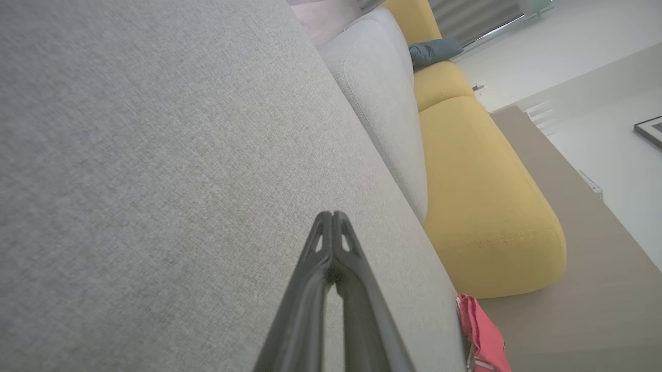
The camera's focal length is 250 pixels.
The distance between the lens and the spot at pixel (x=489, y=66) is 232.7 cm.
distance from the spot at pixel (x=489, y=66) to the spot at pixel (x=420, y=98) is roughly 118.8 cm
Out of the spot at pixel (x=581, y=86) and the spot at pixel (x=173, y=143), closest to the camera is the spot at pixel (x=173, y=143).
